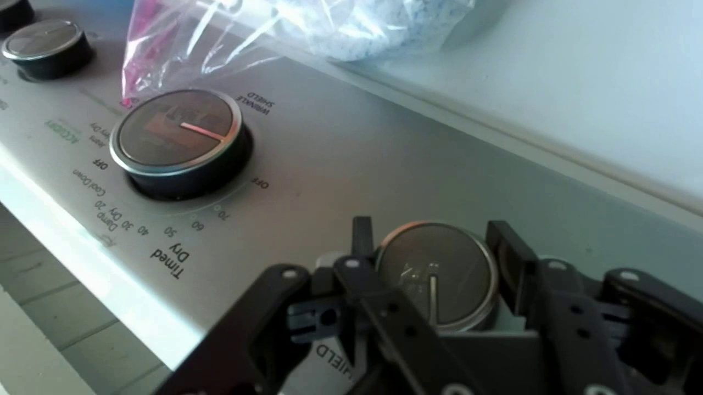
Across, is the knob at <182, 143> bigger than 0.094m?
No.
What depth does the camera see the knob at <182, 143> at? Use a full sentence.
In camera coordinates, the knob at <182, 143> has a depth of 0.203m.
